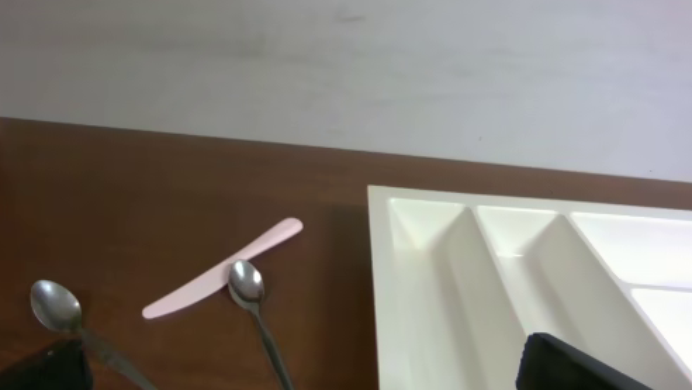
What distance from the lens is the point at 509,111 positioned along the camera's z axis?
59.1cm

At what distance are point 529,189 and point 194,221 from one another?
1.272ft

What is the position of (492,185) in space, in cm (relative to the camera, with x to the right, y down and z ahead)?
(17.4, -1.2, 56.2)

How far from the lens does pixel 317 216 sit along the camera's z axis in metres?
0.47

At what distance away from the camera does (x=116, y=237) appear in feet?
1.33

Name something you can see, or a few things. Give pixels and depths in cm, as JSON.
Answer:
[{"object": "pink knife", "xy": [220, 272], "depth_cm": 37.3}, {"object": "small spoon", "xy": [76, 327], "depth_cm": 30.7}]

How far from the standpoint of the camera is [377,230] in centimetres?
36.9

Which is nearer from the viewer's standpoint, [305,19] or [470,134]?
[305,19]

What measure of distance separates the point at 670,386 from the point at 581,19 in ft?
1.37

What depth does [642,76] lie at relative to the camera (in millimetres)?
564

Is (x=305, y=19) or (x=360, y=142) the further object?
(x=360, y=142)

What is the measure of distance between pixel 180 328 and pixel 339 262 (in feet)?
0.48

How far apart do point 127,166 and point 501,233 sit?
423 mm

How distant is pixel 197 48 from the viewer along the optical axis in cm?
57.6

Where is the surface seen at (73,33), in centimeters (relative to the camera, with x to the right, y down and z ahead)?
(-36.2, -21.5, 57.7)

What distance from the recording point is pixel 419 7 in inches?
21.34

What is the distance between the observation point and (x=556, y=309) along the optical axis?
0.38 metres

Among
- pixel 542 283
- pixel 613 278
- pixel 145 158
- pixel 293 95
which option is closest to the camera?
pixel 613 278
